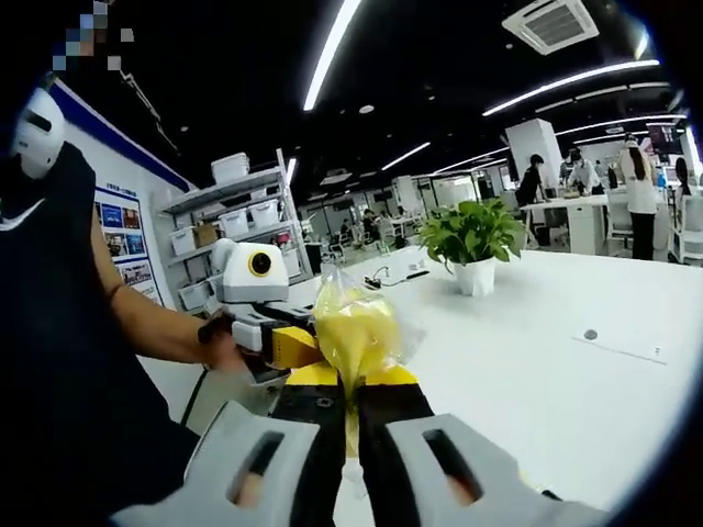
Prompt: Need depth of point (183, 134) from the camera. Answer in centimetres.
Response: approximately 216.1 cm

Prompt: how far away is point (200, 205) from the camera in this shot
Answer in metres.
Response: approximately 2.275 m

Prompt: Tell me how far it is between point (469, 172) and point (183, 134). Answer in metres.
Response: approximately 6.059 m

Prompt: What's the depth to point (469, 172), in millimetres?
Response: approximately 5096 mm

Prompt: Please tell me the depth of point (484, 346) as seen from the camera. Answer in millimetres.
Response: approximately 456 mm

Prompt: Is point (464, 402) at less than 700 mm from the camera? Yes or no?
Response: yes

